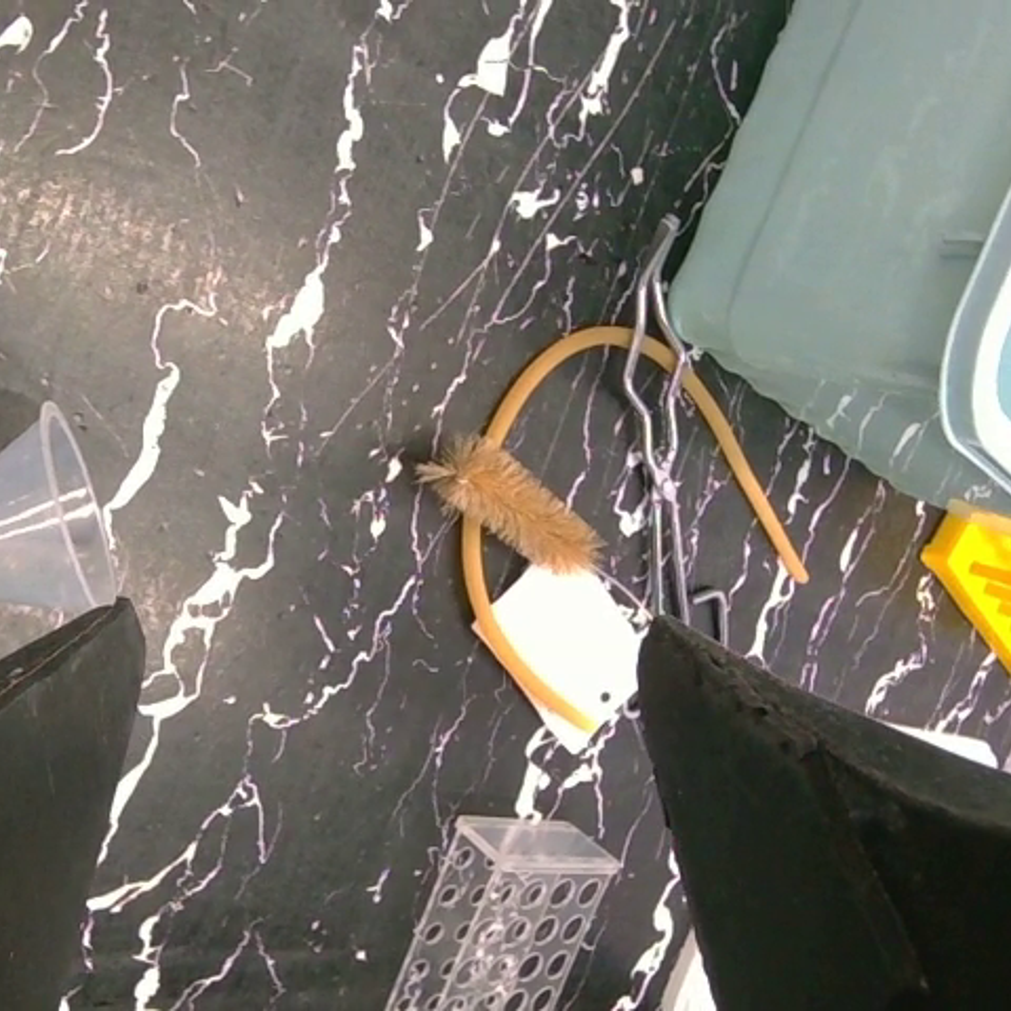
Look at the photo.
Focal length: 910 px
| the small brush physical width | 2.6 cm |
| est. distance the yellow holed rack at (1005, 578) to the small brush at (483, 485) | 43.3 cm |
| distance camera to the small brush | 32.4 cm |
